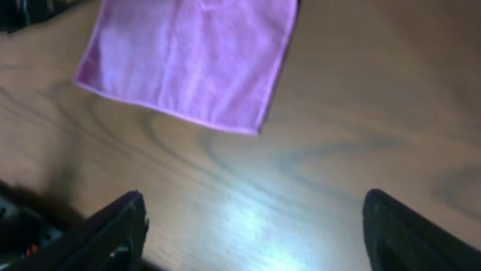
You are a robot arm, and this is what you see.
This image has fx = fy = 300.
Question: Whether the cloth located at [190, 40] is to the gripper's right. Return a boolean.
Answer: False

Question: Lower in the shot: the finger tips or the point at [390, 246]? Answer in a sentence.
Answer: The point at [390, 246] is lower in the shot.

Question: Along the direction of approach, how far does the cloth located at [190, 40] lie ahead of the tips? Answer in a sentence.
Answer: The gripper's remaining advance to be level with the cloth located at [190, 40] is 29.5 cm.

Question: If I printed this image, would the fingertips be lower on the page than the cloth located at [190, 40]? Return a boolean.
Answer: True.

